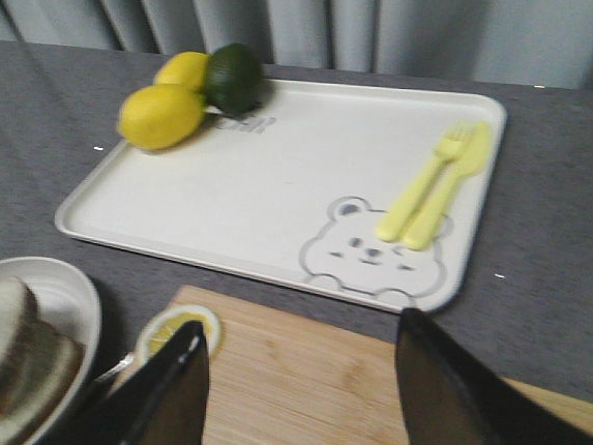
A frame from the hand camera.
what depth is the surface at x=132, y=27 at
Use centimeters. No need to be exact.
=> Around 73 centimeters.
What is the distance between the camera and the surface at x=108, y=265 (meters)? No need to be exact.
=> Around 0.45 meters.
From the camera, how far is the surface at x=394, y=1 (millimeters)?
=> Around 530 millimeters.
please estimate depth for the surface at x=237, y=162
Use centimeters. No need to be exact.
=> Around 52 centimeters.
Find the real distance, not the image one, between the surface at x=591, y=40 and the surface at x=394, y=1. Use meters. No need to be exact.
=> Around 0.19 meters.
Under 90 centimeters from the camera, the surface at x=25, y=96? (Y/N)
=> Y.
